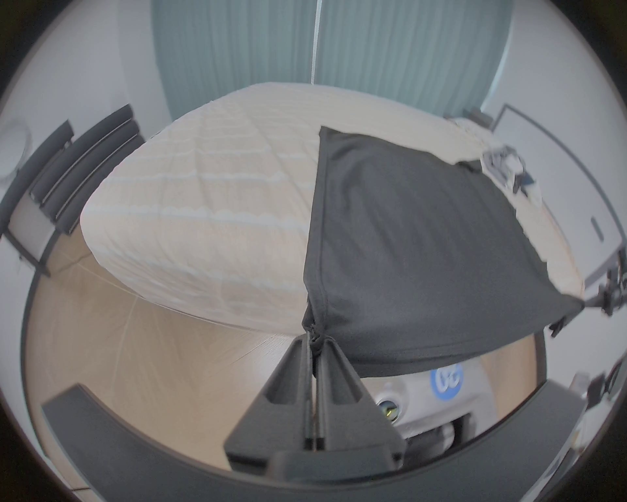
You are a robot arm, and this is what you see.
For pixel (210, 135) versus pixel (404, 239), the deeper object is pixel (210, 135).
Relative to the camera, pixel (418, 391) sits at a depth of twenty-three centimetres.
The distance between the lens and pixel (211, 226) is eighteen centimetres.
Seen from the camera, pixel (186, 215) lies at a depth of eighteen centimetres.
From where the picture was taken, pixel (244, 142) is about twenty-eight centimetres away.
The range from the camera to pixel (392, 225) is twenty centimetres.
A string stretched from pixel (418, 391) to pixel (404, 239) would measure thirty centimetres.
